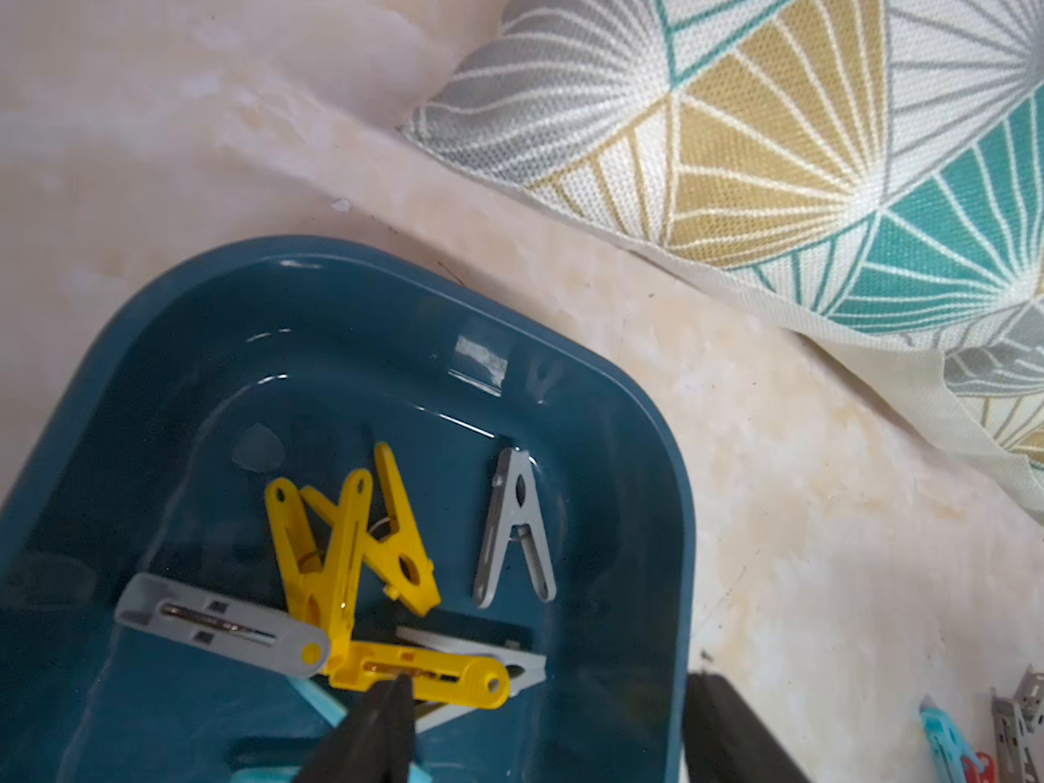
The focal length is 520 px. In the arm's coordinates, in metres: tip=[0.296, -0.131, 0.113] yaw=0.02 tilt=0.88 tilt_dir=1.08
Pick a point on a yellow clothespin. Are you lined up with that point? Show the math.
Yellow clothespin: pixel (396, 557)
Where the gripper would land if it went straight down: (413, 646)
Offset right in the picture ~ -0.006 m
Offset up in the picture ~ 0.025 m
Picture right, in the arm's axes = (cos(yaw), sin(yaw)) = (cos(0.02), sin(0.02)) = (1.000, 0.020)
Picture up, in the arm's axes = (-sin(yaw), cos(yaw)) = (-0.020, 1.000)
Move = offset right * picture right + offset up * picture up = -0.006 * (1.000, 0.020) + 0.025 * (-0.020, 1.000) = (-0.007, 0.025) m
New position = tip + move = (0.296, -0.131) + (-0.007, 0.025) = (0.289, -0.106) m
Distance to move = sqrt((-0.007)**2 + 0.025**2) = 0.026 m
Lined up (within 0.02 m)? 0.026 >= 0.02, so no
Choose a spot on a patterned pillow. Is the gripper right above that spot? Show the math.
Patterned pillow: pixel (896, 142)
Where the gripper would land if it went straight down: (413, 646)
Offset right in the picture ~ 0.108 m
Offset up in the picture ~ 0.140 m
Picture right, in the arm's axes = (cos(yaw), sin(yaw)) = (cos(0.02), sin(0.02)) = (1.000, 0.020)
Picture up, in the arm's axes = (-sin(yaw), cos(yaw)) = (-0.020, 1.000)
Move = offset right * picture right + offset up * picture up = 0.108 * (1.000, 0.020) + 0.140 * (-0.020, 1.000) = (0.105, 0.142) m
New position = tip + move = (0.296, -0.131) + (0.105, 0.142) = (0.401, 0.011) m
Distance to move = sqrt(0.105**2 + 0.142**2) = 0.177 m
Lined up (within 0.02 m)? 0.177 >= 0.02, so no
